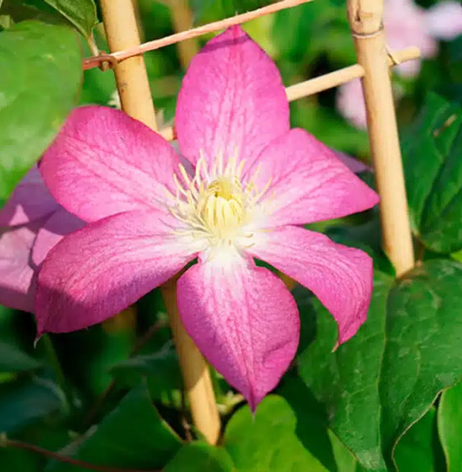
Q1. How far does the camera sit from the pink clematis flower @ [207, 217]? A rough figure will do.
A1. 20 in

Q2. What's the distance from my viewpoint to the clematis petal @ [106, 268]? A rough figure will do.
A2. 19 in

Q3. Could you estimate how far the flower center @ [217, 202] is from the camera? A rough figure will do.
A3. 20 in

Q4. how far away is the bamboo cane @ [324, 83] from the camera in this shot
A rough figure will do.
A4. 21 in

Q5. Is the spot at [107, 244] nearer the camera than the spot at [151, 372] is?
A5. yes

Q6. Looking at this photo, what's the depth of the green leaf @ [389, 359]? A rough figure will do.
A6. 20 in

